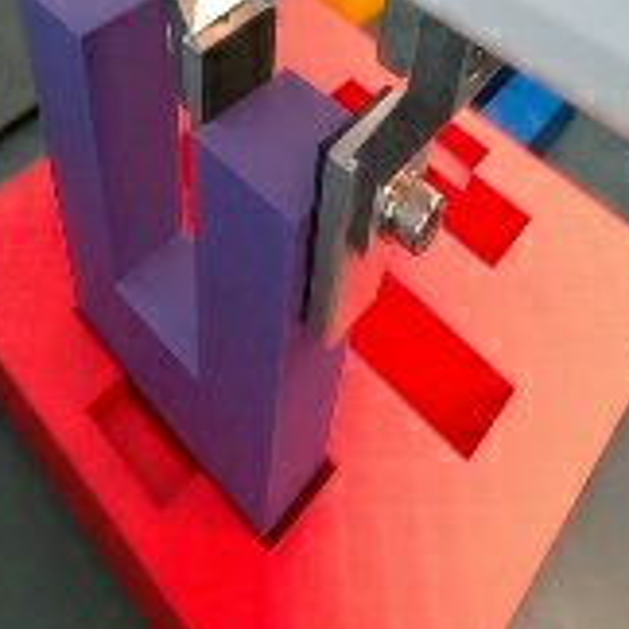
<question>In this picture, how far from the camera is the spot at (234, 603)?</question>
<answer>About 17.8 cm</answer>
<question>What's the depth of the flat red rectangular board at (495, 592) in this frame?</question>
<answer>About 19.2 cm</answer>
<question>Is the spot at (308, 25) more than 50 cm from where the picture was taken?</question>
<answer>No</answer>
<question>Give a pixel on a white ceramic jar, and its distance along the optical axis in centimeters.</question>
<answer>No white ceramic jar in view</answer>
